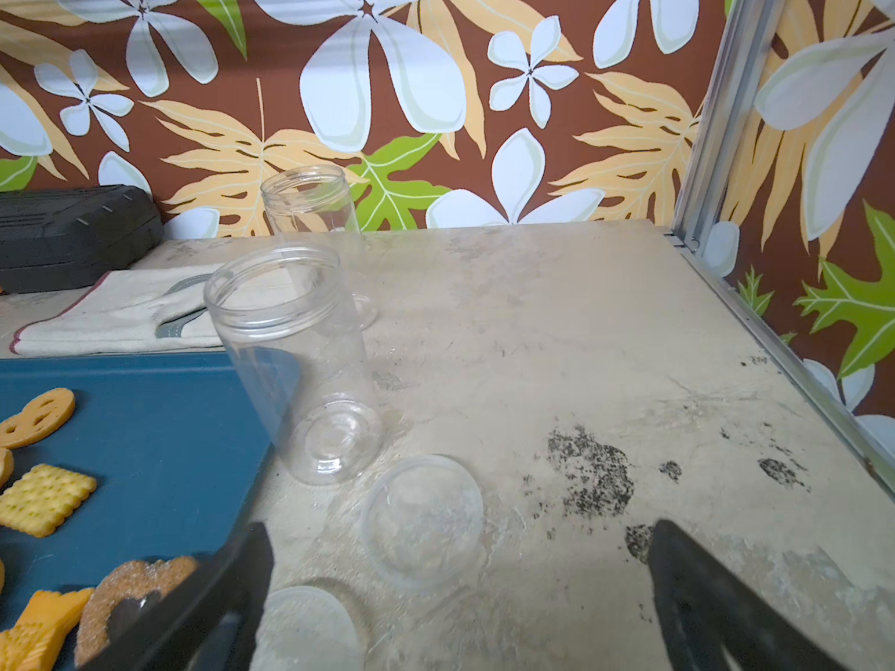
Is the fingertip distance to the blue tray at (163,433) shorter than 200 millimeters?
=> nope
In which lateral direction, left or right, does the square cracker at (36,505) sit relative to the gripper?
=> left
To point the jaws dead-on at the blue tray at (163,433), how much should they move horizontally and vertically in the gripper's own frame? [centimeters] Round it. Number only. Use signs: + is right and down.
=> (-20, 9)
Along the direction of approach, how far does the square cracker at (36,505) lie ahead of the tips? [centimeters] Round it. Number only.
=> 9
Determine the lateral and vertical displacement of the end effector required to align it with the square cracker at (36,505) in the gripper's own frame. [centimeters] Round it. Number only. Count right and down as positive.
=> (-24, 9)
